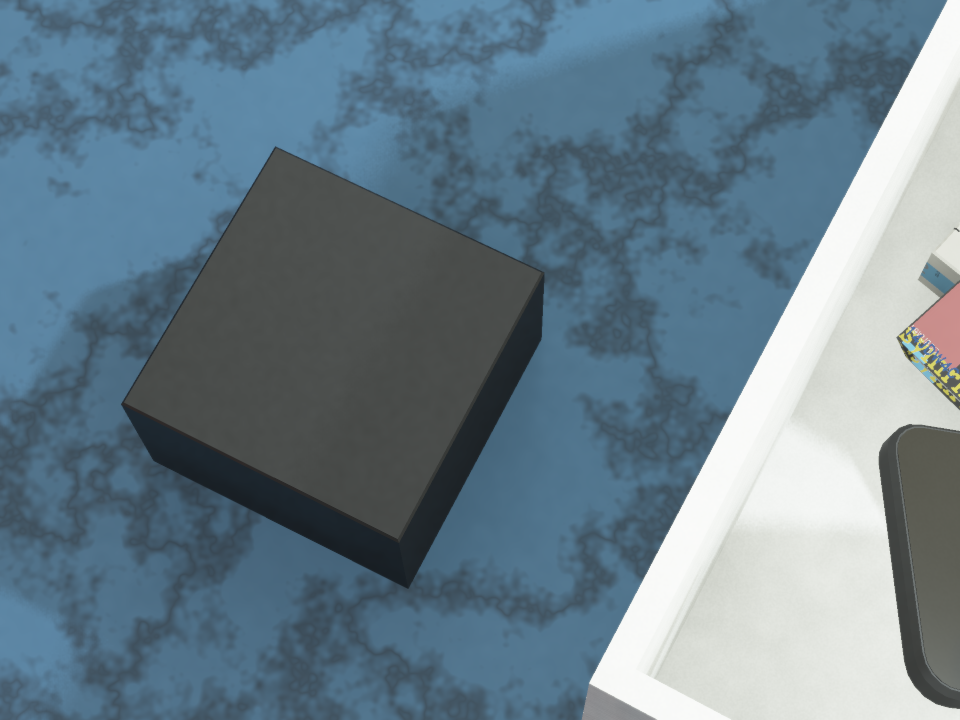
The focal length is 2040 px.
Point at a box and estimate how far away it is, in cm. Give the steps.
Pixel: (339, 365)
Endpoints: (259, 513), (412, 210)
Apparent size = √((412 − 259)² + (513 − 210)²) = 339 px
Actual size ≈ 11.6 cm
Depth = focal length × actual size / apparent size = 2040 × 11.6 / 339 = 69.8 cm
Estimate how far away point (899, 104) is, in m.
0.507
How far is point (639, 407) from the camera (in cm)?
71.2
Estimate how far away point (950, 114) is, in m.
0.745
